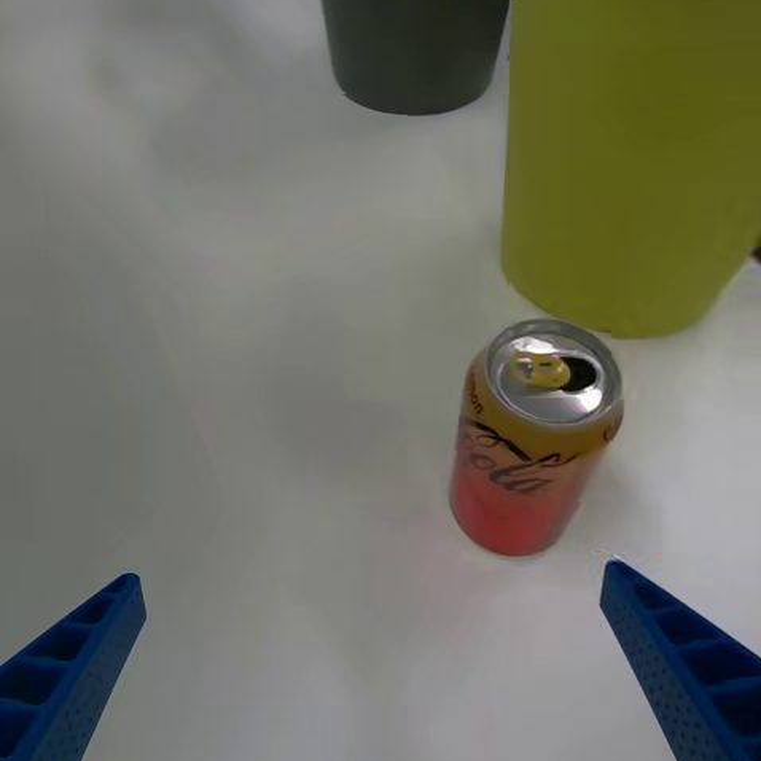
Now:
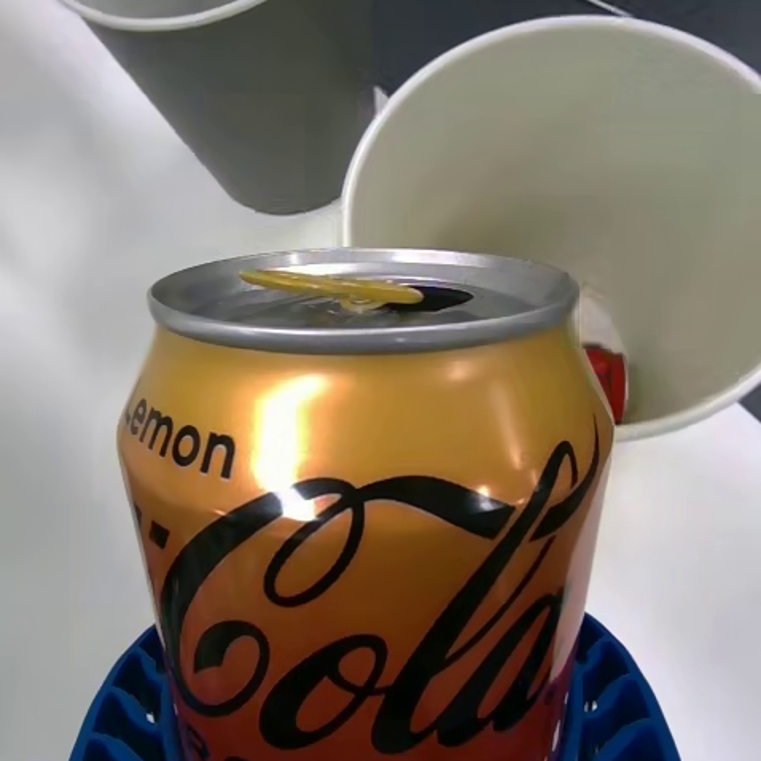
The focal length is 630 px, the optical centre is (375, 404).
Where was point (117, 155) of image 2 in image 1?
[257, 51]
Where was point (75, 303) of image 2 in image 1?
[177, 128]
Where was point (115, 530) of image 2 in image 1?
[140, 293]
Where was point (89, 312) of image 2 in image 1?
[188, 137]
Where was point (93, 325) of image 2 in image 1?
[187, 145]
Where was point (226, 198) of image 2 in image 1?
[348, 95]
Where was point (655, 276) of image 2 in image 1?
out of view
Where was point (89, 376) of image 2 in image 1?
[168, 177]
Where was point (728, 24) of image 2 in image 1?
out of view
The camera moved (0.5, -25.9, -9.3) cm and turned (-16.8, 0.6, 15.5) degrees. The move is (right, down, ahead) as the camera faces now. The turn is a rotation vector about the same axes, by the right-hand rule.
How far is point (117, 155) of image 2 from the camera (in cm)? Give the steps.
Match in image 1: (257, 51)
Lens distortion: small
Corrected for the turn = (257, 51) rotated by (16.8, -0.6, -15.5) degrees = (79, -186)
Shift in y = -186 - 155 = -341 px
Pixels from centre = -186 - 404 = -590 px
Depth = (focal length * move down - pixels from centre * move ahead) / shift = (630 * (-25.9) - (-590) * (-9.3)) / (-341) = (-16317 - 5487) / (-341) = -21804 / (-341) = 63.9 cm
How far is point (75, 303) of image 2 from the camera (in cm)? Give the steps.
Match in image 1: (177, 128)
Lens distortion: small
Corrected for the turn = (177, 128) rotated by (16.8, -0.6, -15.5) degrees = (25, -49)
Shift in y = -49 - 303 = -352 px
Pixels from centre = -49 - 404 = -453 px
Depth = (focal length * move down - pixels from centre * move ahead) / shift = (630 * (-25.9) - (-453) * (-9.3)) / (-352) = (-16317 - 4212.9) / (-352) = -20529.9 / (-352) = 58.3 cm
